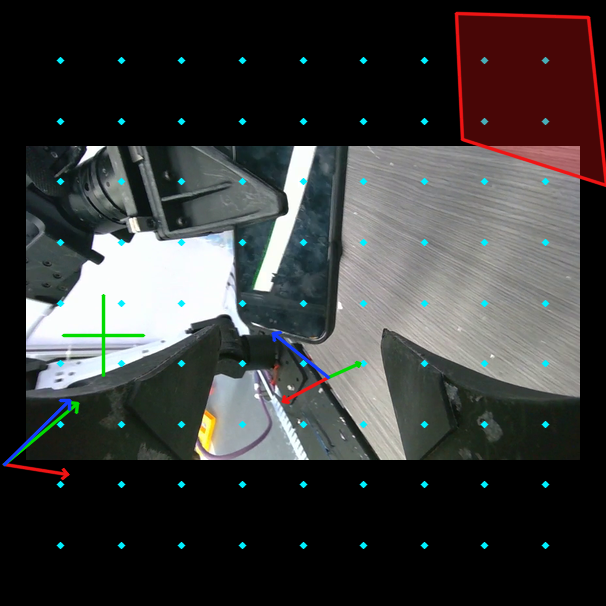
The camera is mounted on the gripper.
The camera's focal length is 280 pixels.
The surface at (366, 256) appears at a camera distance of 36.0 centimeters.
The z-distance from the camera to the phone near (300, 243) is 17.1 centimeters.
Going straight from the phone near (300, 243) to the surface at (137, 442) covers 12.7 centimeters.
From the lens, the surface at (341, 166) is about 15.2 centimeters away.
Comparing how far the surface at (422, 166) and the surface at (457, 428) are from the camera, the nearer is the surface at (457, 428).
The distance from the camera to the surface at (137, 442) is 7.8 centimeters.
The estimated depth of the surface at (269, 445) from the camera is 52.2 centimeters.
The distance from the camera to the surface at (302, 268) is 17.5 centimeters.
